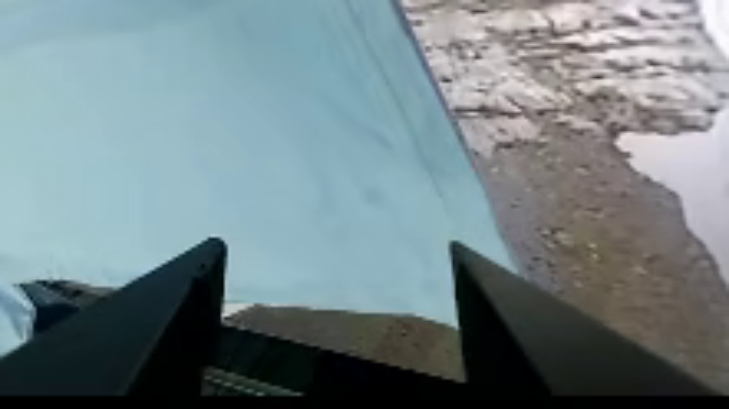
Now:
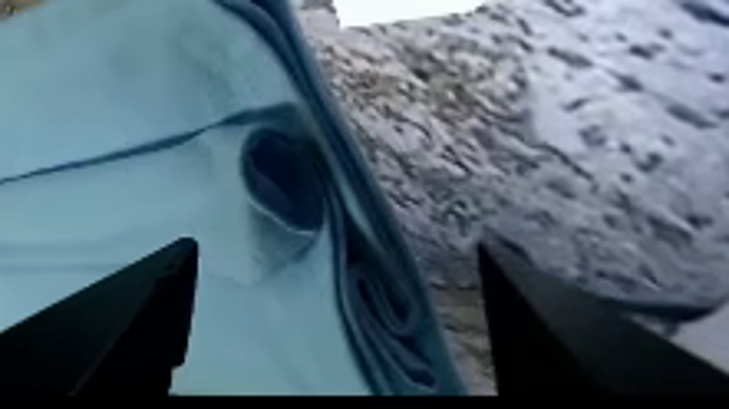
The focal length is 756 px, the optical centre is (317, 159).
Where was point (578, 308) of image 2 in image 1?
on the gripper
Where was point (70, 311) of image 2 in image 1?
on the gripper
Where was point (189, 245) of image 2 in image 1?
on the gripper
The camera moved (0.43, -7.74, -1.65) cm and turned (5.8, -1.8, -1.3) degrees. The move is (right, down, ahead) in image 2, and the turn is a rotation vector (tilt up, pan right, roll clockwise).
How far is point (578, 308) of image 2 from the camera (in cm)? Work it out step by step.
Match in image 1: it moves with the camera, so can't triangulate
Depth ≈ 13.1 cm
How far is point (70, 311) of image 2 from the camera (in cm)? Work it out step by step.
Match in image 1: it moves with the camera, so can't triangulate
Depth ≈ 12.3 cm
